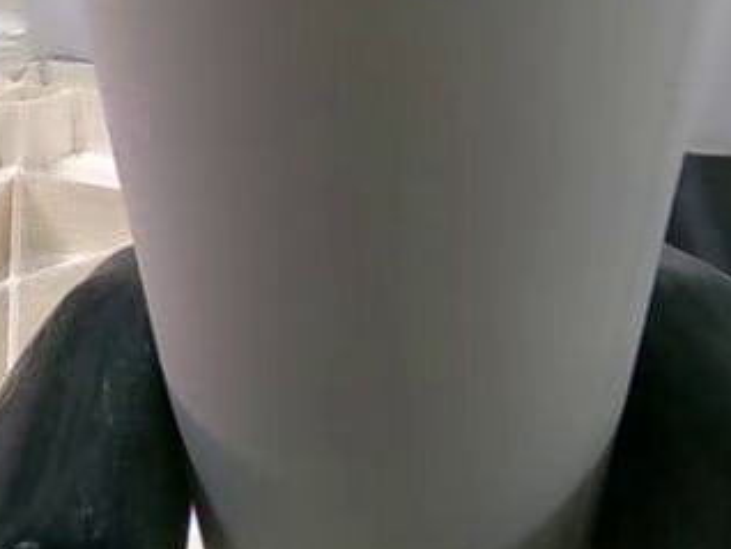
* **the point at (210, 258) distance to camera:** 2.2 inches
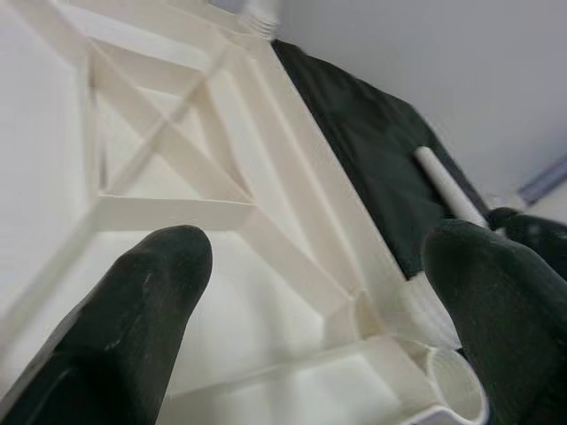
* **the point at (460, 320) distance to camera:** 3.4 inches
